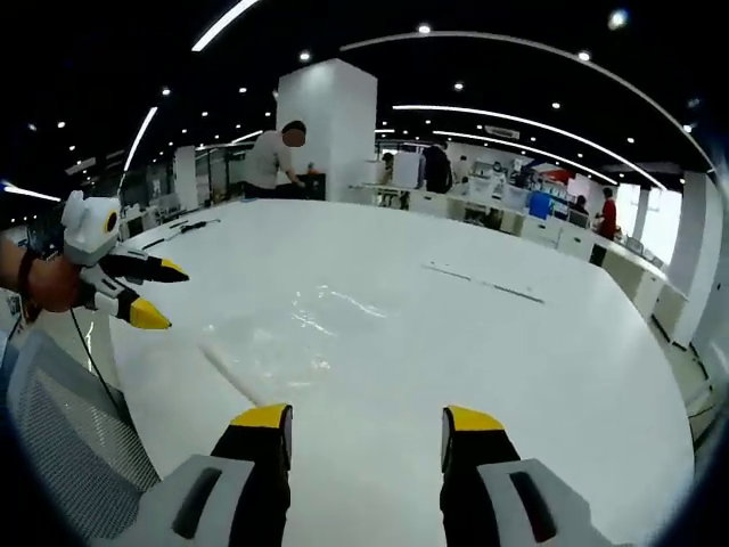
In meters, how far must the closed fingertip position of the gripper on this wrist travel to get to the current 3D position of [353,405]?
0.107

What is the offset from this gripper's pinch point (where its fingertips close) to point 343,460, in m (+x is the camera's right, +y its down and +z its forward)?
(-0.030, 0.087, 0.033)

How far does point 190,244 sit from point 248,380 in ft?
2.230

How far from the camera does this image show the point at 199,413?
0.581 feet

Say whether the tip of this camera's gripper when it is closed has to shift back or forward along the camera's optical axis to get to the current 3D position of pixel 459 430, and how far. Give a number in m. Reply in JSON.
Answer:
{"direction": "back", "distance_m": 0.056}

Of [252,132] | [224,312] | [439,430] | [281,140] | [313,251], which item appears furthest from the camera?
[252,132]

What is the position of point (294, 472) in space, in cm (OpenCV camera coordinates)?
(-5.8, 14.9, 14.6)

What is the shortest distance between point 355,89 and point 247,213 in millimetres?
2283

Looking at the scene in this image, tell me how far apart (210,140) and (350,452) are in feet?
19.574

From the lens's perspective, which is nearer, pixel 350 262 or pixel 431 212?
pixel 350 262

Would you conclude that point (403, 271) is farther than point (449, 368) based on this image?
Yes

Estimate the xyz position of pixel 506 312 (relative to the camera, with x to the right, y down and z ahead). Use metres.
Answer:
(0.242, 0.042, 0.362)

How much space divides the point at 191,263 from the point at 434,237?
0.712 m

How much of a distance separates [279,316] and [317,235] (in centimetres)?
41.4

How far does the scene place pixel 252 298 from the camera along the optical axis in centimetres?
37.7

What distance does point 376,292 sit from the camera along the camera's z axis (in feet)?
1.350

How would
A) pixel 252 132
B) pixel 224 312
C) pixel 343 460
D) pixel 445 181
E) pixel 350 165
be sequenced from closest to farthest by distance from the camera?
pixel 343 460, pixel 224 312, pixel 445 181, pixel 350 165, pixel 252 132

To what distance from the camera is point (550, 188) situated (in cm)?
417.8

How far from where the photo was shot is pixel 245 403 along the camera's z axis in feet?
0.656

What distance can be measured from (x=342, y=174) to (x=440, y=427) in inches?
103.67

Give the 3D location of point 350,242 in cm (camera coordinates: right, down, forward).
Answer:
(-4.3, -12.6, 64.4)

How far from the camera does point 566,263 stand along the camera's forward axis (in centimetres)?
63.0

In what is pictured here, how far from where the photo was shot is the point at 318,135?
7.072 feet

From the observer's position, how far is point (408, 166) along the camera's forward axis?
7.072 feet

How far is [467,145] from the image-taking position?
4723 millimetres

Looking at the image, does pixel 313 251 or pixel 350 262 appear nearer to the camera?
pixel 350 262

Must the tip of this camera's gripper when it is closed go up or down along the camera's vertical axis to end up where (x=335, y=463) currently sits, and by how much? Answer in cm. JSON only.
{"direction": "down", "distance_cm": 8.8}
